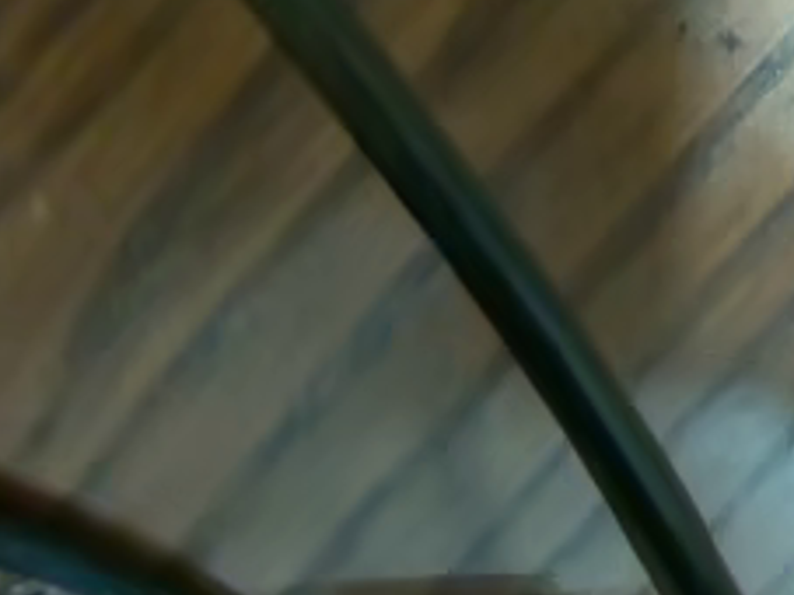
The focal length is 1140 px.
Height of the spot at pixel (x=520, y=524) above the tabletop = 0 in.
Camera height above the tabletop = 3 in.
